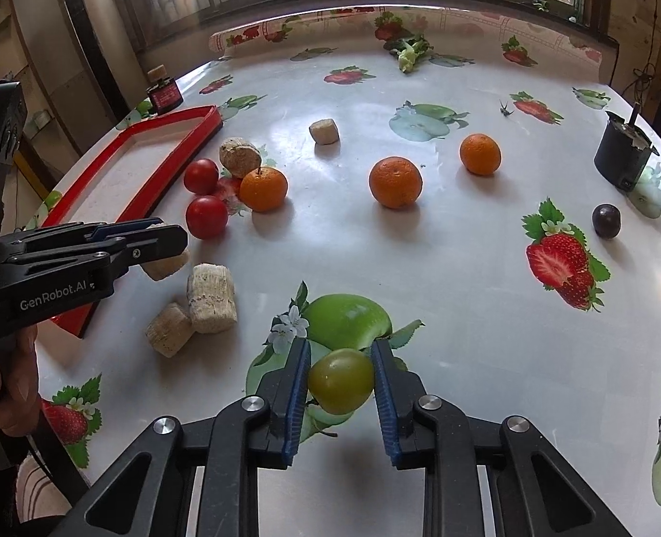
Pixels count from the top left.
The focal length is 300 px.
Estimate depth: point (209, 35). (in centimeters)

~125.5 cm

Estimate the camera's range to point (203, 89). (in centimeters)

~46.7 cm

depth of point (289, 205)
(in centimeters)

~22.1 cm

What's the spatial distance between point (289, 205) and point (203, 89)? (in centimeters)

~44.7 cm

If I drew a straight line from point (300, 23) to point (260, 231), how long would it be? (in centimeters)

~52.8 cm

